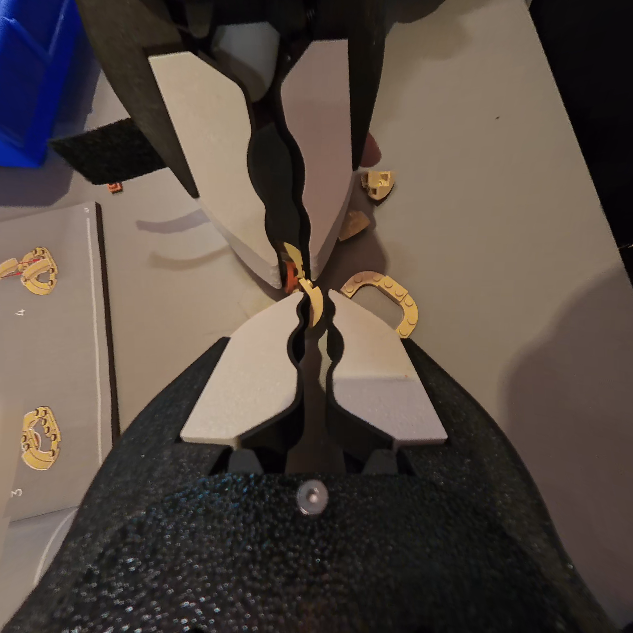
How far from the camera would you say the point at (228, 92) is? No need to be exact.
Roughly 4 inches.
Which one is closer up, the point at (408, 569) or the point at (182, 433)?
The point at (408, 569).
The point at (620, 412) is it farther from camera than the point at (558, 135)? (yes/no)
No.
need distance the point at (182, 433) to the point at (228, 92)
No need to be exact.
Roughly 4 inches.
